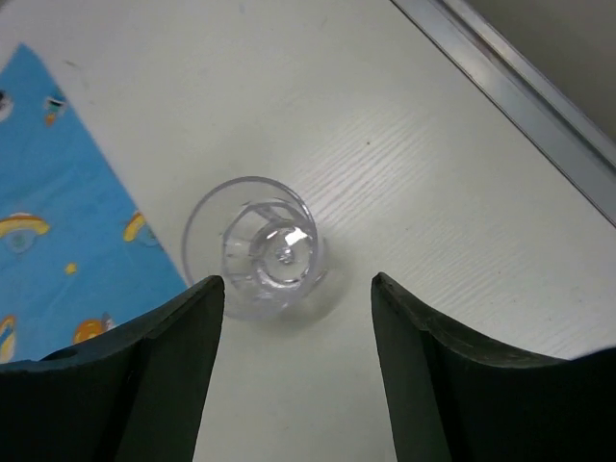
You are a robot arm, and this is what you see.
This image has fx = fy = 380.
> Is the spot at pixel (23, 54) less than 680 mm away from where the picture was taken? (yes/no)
yes
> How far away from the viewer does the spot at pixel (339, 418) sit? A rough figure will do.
roughly 282 mm
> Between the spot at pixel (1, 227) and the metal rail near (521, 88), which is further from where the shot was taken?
the spot at pixel (1, 227)
